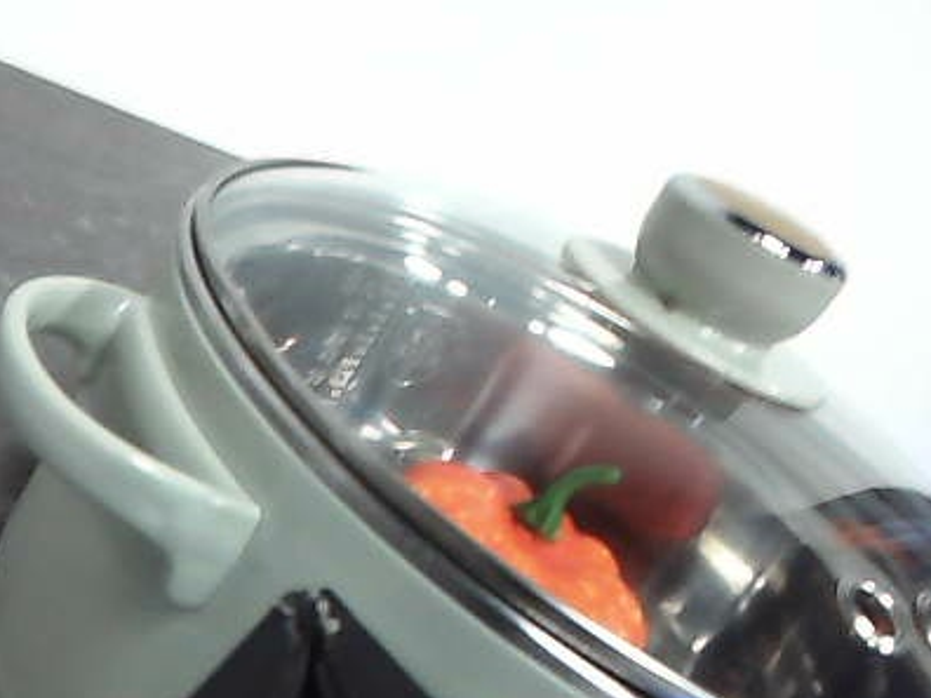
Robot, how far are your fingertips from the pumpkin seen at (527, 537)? ~15.3 centimetres
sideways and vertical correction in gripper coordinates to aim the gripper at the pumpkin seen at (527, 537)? 5.6 centimetres to the right, 5.5 centimetres down
